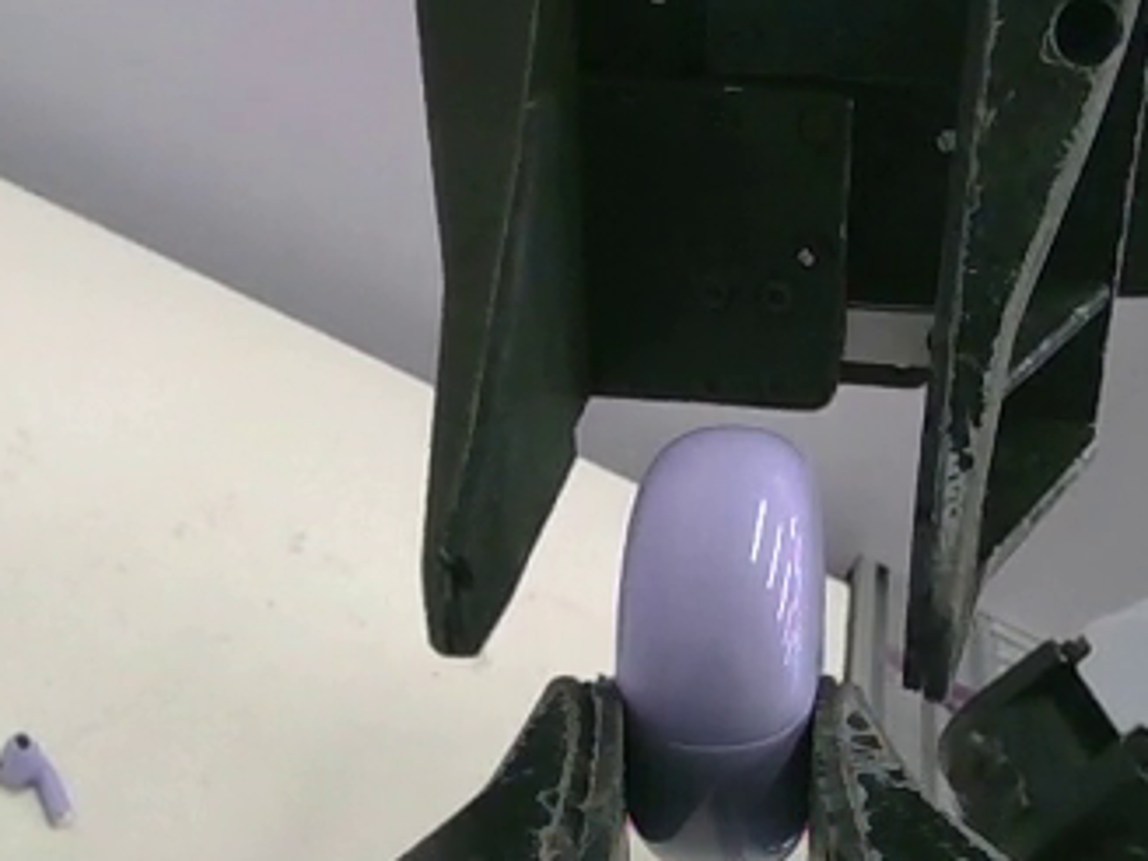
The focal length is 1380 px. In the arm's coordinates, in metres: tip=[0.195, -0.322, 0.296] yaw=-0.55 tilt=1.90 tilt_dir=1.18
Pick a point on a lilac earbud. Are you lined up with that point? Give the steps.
Lilac earbud: at (719, 603)
Going straight down, the gripper lands at: (727, 711)
Gap right in the picture ≈ -0.009 m
Gap up in the picture ≈ -0.010 m, ignoring height (the point only appears above the landing spot because of the viewpoint)
Picture right, in the arm's axes = (cos(yaw), sin(yaw)) = (cos(-0.55), sin(-0.55)) = (0.853, -0.523)
Picture up, in the arm's axes = (-sin(yaw), cos(yaw)) = (0.523, 0.853)
Move = gap right * picture right + gap up * picture up = -0.009 * (0.853, -0.523) + (-0.010) * (0.523, 0.853) = (-0.013, -0.004) m
New position = tip + move = (0.195, -0.322) + (-0.013, -0.004) = (0.182, -0.326) m
Distance to move = sqrt((-0.013)^2 + (-0.004)^2) = 0.014 m
Lined up (within 0.02 m)? 0.014 < 0.02, so yes
